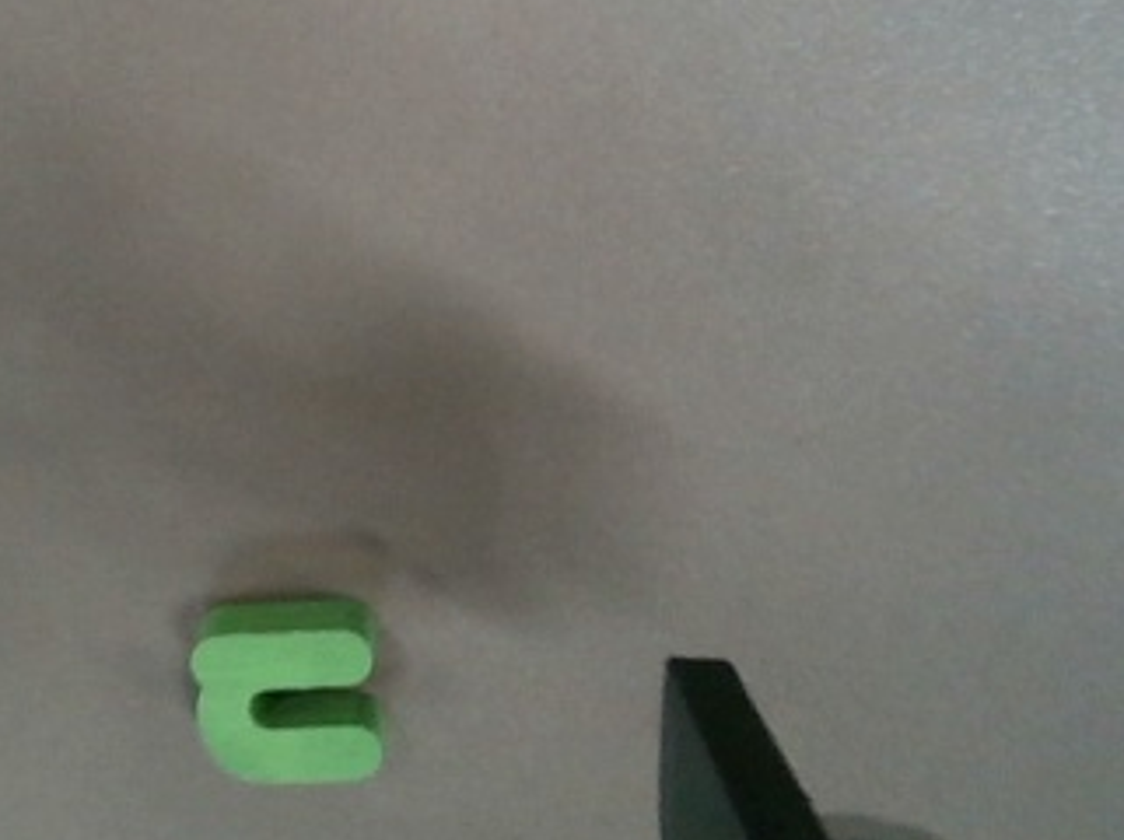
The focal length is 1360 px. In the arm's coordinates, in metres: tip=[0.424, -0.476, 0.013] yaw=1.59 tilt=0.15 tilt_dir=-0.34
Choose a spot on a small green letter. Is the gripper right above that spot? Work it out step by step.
Small green letter: pixel (285, 715)
Spot straight below the gripper: (288, 674)
Gap right in the picture ≈ -0.001 m
Gap up in the picture ≈ -0.008 m
Picture right, in the arm's axes = (cos(yaw), sin(yaw)) = (cos(1.59), sin(1.59)) = (-0.019, 1.000)
Picture up, in the arm's axes = (-sin(yaw), cos(yaw)) = (-1.000, -0.019)
Move = gap right × picture right + gap up × picture up = -0.001 × (-0.019, 1.000) + (-0.008) × (-1.000, -0.019) = (0.008, -0.001) m
Goal = tip + move = (0.424, -0.476) + (0.008, -0.001) = (0.432, -0.477) m
Length of the move = √(0.008² + (-0.001)²) = 0.008 m
Lined up (within 0.02 m)? 0.008 < 0.02, so yes
